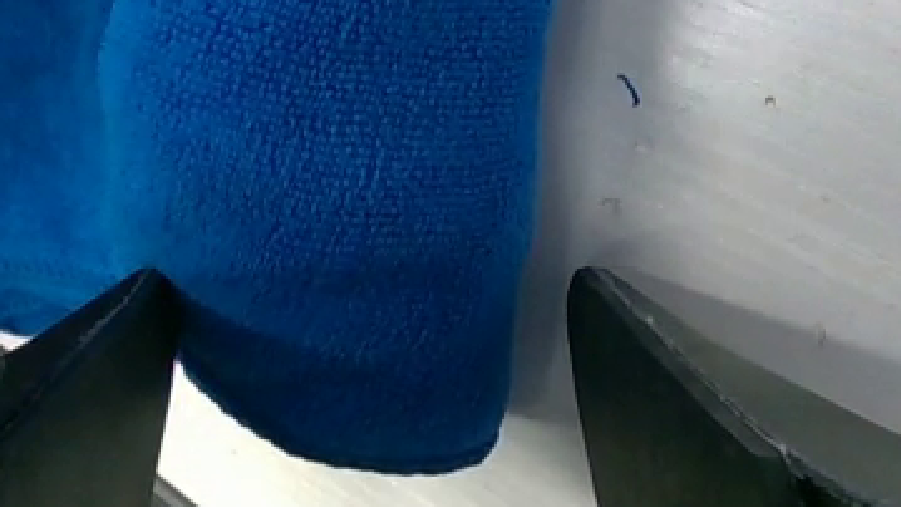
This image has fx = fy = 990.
Is the blue towel at pixel [219, 46] on the gripper's line, within 0.03 metres?

No.

Measured only along the gripper's pointing direction, how far away from the fingertips is the blue towel at pixel [219, 46]? A rough figure will do.

The forward offset of the blue towel at pixel [219, 46] from the gripper's fingertips along the approach axis is 0.01 metres.

